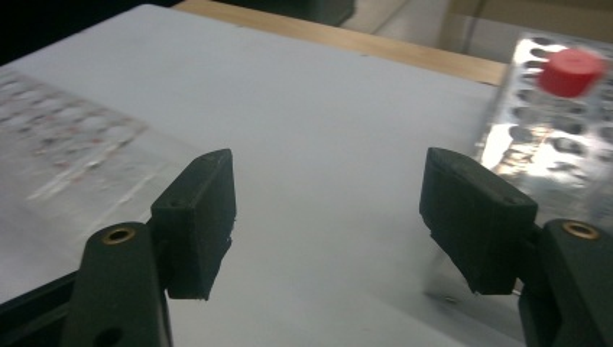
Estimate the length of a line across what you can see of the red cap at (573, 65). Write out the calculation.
True span ~ 2.2 cm
Edges: (560, 96), (581, 49)
Span in the image = sqrt((581 - 560)**2 + (96 - 49)**2) = 51 px
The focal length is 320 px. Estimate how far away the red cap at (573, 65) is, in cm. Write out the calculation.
Depth = focal length * true span / span in the image = 320 * 2.2 / 51 = 13.8 cm
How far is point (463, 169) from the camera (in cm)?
8.4
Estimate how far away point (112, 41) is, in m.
0.44
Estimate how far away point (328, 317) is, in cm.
19.1
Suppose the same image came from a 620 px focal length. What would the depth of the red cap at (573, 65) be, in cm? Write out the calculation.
Depth = focal length * true span / span in the image = 620 * 2.2 / 51 = 26.7 cm
